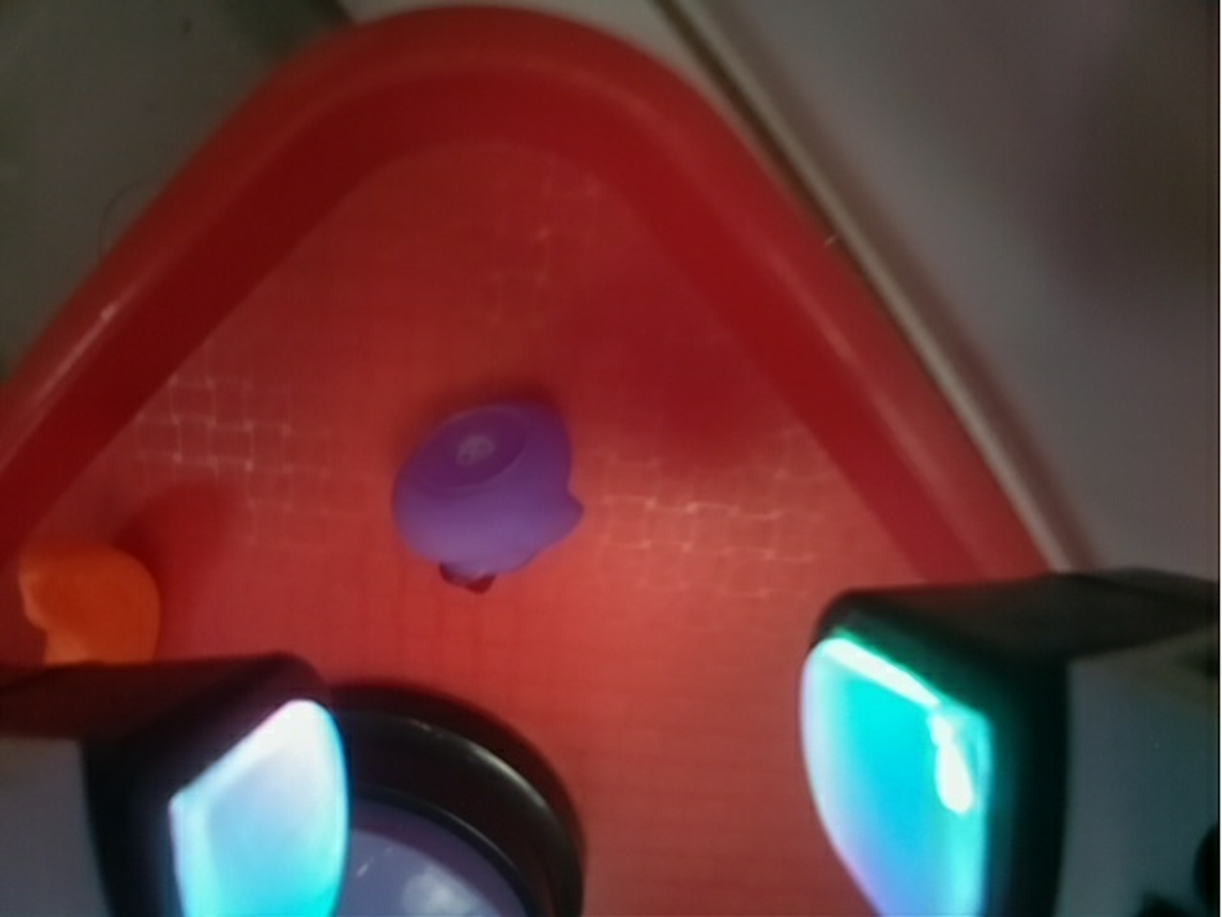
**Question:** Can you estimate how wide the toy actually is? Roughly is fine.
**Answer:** about 3 centimeters

